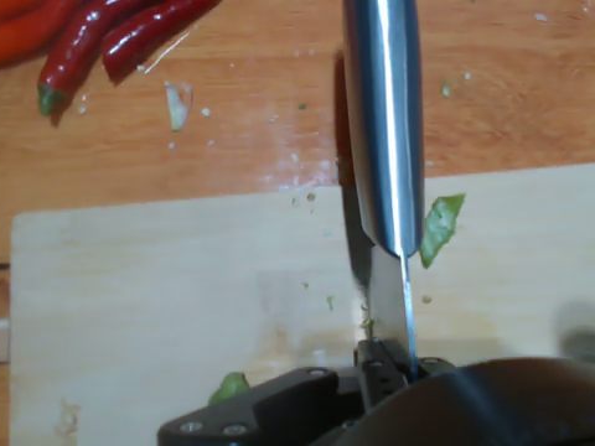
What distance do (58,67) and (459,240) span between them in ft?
0.676

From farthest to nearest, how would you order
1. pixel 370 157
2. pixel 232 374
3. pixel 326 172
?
pixel 326 172
pixel 232 374
pixel 370 157

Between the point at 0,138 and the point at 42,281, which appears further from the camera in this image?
the point at 0,138

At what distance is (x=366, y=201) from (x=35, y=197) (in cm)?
18.3

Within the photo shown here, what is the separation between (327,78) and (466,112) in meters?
0.070

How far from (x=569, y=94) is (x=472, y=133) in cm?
5.0

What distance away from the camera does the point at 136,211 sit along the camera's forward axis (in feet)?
0.844

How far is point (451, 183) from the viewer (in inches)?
9.97

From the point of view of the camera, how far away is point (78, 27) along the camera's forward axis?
0.274 metres

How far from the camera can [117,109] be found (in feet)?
0.924

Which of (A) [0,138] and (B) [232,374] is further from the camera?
(A) [0,138]

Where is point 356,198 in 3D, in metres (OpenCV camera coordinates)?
(0.026, -0.011, 0.247)

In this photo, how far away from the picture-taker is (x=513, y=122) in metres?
0.274

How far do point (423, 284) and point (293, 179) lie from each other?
7.5cm

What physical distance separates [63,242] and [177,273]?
0.181ft

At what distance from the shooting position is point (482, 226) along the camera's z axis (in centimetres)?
25.1

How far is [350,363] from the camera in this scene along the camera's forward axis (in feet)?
0.806

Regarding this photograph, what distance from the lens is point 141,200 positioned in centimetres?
27.6

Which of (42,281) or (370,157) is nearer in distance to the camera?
(370,157)

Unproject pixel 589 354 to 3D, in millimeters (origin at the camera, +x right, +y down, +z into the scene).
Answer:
(125, 56, 243)

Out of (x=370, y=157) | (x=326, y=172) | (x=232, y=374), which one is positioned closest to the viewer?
(x=370, y=157)

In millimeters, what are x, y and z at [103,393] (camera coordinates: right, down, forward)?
(-86, 76, 249)

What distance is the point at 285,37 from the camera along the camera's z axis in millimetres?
283
